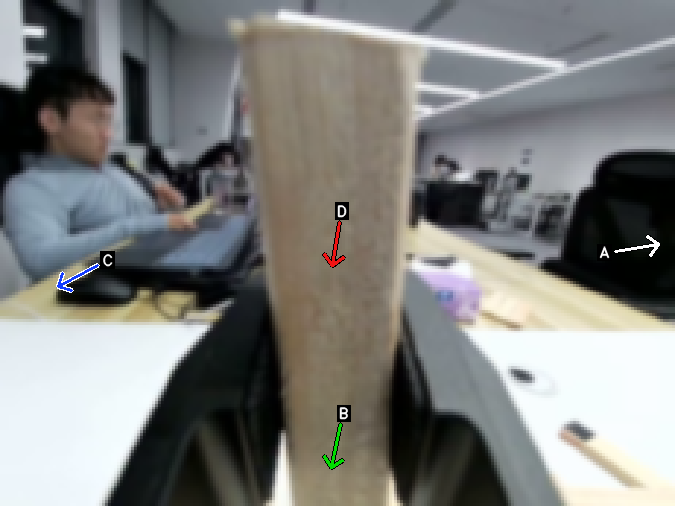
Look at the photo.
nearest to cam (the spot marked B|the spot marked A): the spot marked B
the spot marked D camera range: 56 mm
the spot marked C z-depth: 556 mm
